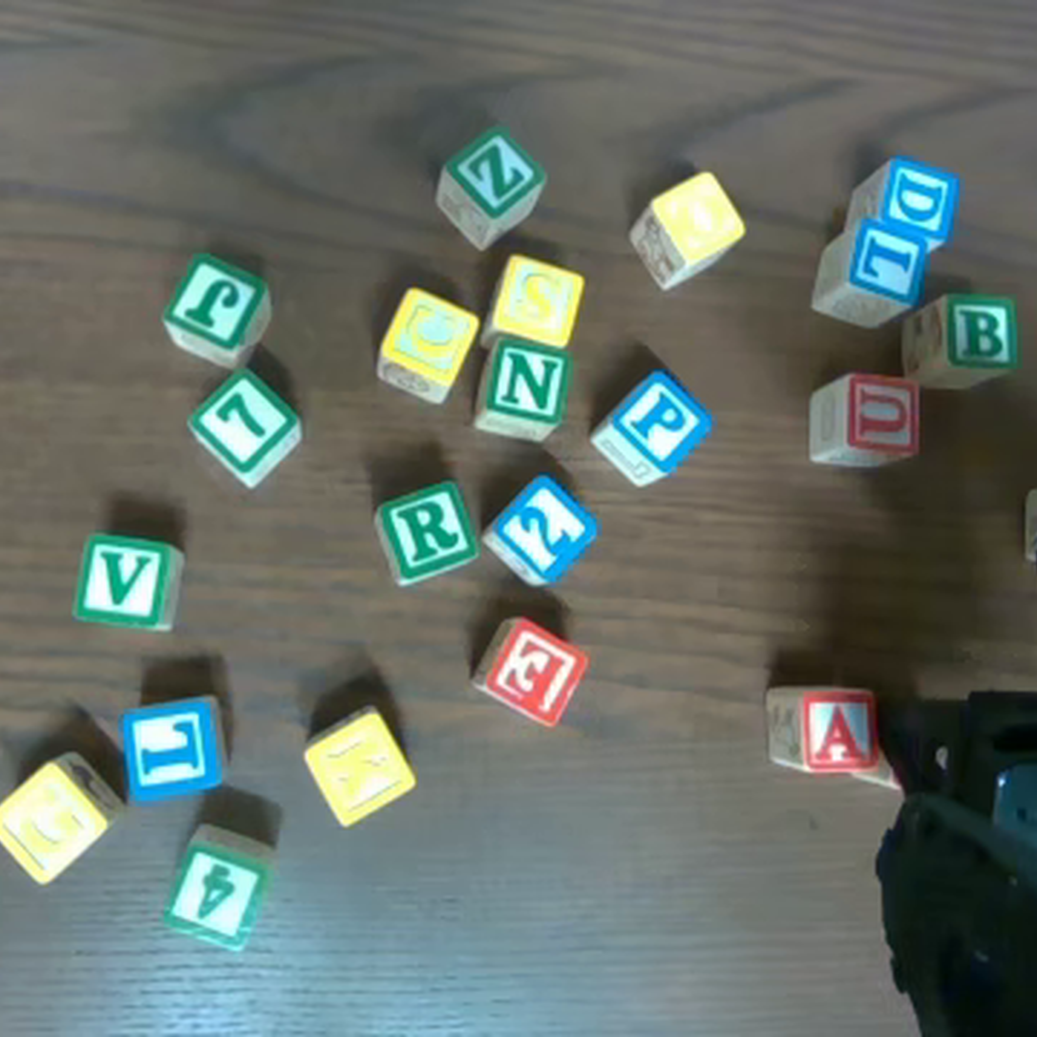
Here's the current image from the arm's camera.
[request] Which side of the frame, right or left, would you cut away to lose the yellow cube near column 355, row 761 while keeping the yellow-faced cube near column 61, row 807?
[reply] Right
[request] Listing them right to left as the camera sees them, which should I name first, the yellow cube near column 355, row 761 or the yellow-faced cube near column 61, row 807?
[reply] The yellow cube
